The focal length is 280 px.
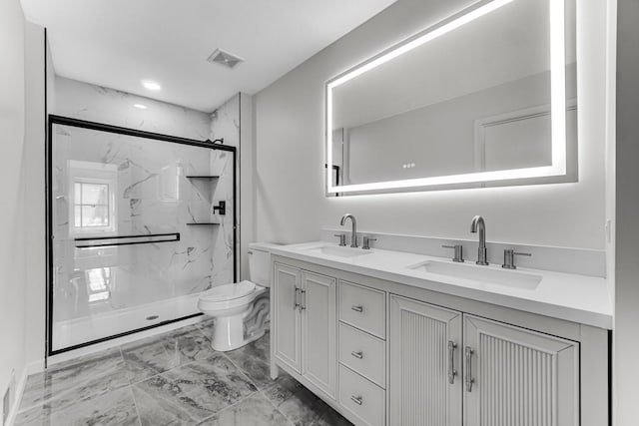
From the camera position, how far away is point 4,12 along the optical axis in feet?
4.70

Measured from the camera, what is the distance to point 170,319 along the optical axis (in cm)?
268

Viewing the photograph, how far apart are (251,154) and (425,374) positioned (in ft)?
8.73

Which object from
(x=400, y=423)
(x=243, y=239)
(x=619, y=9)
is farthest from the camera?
(x=243, y=239)

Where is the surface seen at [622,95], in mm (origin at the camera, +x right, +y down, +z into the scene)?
(723, -281, 665)

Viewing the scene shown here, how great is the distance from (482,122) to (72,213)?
3250 millimetres

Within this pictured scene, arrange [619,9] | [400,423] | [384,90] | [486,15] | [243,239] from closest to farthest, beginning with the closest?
[619,9] < [400,423] < [486,15] < [384,90] < [243,239]

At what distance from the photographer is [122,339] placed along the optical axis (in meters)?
2.36

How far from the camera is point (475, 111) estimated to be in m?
1.41

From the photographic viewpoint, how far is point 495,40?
4.42 feet

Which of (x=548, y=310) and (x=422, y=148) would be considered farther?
(x=422, y=148)

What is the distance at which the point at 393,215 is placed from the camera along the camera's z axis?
1.76 metres

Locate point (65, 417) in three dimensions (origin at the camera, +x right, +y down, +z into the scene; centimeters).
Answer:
(-138, 111, 151)

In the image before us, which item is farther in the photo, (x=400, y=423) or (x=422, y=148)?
(x=422, y=148)

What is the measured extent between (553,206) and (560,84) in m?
0.51

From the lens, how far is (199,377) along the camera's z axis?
186 cm

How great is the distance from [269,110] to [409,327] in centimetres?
248

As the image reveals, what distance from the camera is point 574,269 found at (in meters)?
1.09

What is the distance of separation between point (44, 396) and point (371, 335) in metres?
2.03

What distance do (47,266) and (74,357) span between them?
729mm

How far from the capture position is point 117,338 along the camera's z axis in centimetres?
235

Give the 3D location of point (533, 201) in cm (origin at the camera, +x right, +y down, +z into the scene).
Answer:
(95, -5, 123)
